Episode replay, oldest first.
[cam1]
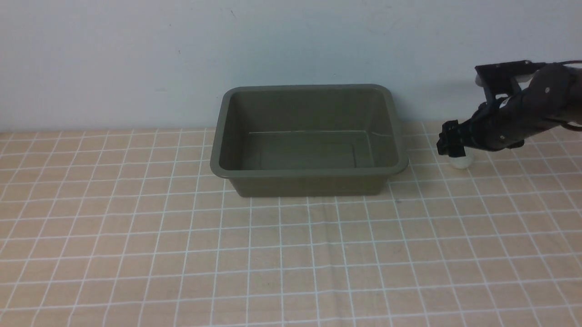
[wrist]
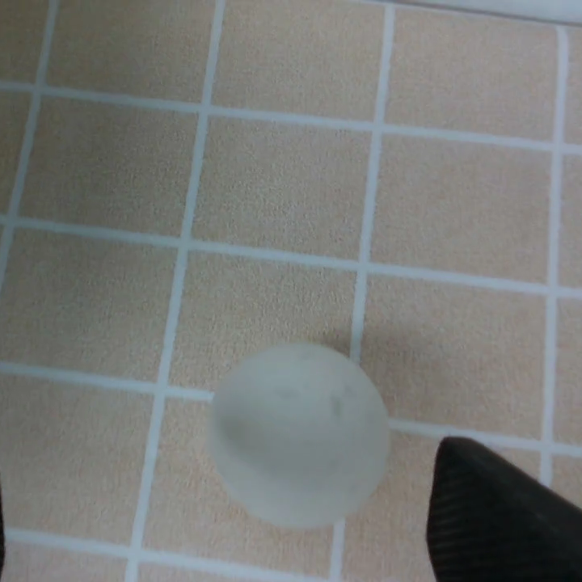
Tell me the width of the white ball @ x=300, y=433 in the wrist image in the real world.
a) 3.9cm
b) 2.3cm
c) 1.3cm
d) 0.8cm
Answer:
a
